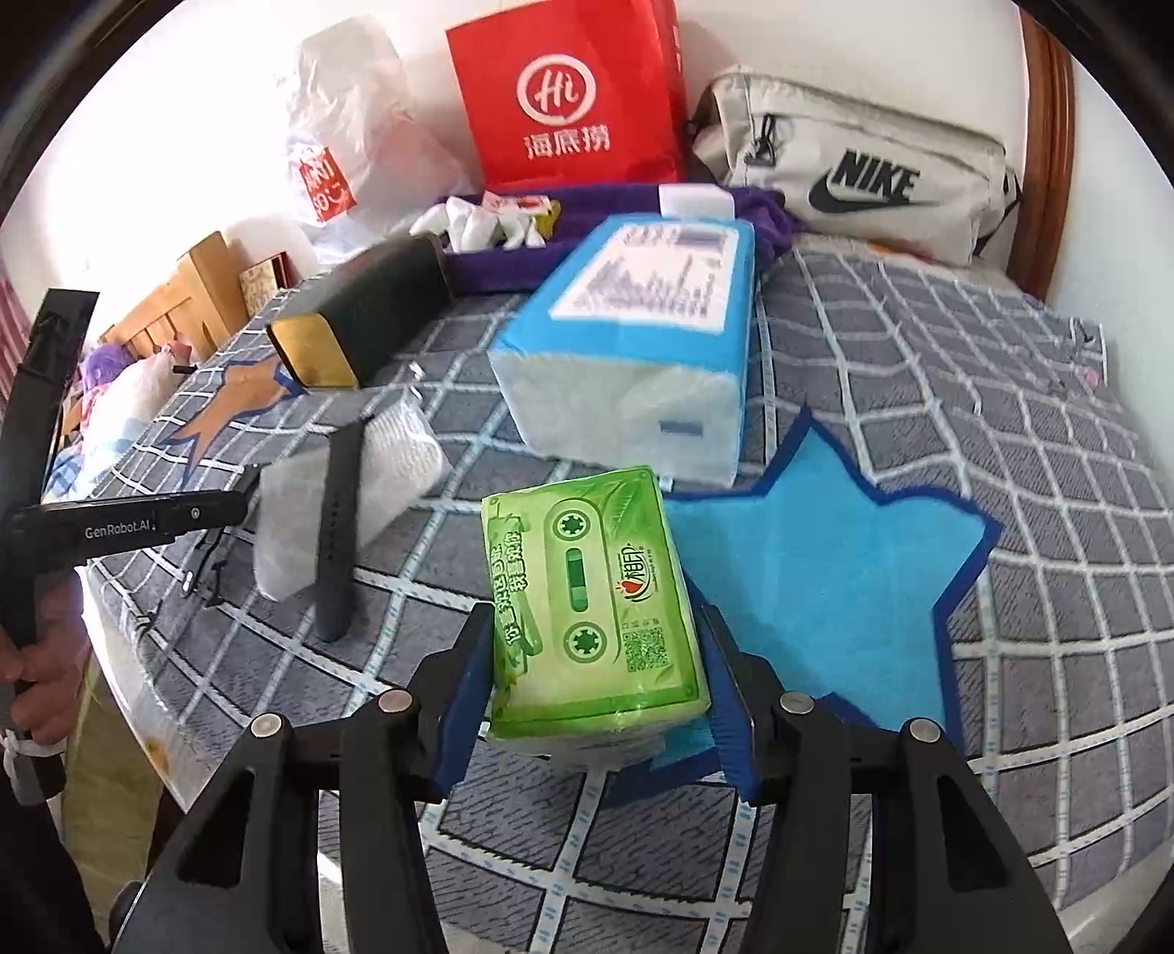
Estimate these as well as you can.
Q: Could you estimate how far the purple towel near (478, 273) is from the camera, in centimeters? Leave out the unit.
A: 29.8
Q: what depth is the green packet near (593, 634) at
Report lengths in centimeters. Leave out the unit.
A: 10.5
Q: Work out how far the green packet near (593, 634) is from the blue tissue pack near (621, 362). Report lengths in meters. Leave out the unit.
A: 0.084
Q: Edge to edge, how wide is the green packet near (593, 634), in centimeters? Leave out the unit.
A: 4.8
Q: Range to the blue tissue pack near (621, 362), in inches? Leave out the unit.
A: 5.5
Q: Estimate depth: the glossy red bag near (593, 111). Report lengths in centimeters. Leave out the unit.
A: 33.5
